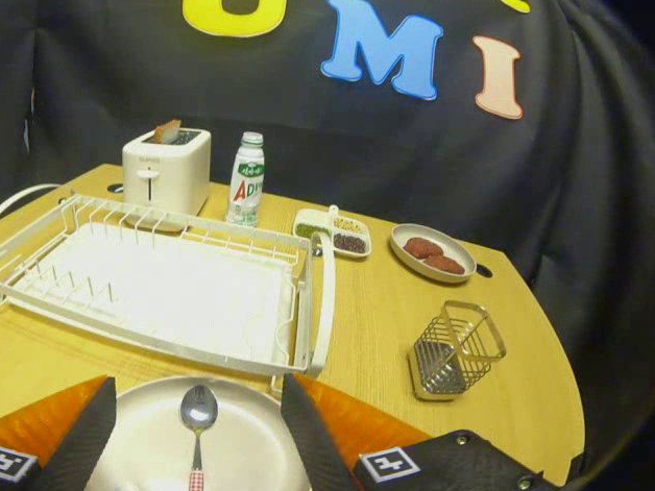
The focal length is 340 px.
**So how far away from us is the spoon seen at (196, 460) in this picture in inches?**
8 inches

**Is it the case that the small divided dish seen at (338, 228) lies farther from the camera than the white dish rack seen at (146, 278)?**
yes

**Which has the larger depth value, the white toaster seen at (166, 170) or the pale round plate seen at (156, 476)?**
the white toaster

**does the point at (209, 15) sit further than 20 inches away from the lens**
yes

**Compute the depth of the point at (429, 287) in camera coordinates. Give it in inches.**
24 inches

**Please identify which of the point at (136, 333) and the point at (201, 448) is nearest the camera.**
the point at (201, 448)

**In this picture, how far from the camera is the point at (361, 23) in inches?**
30 inches

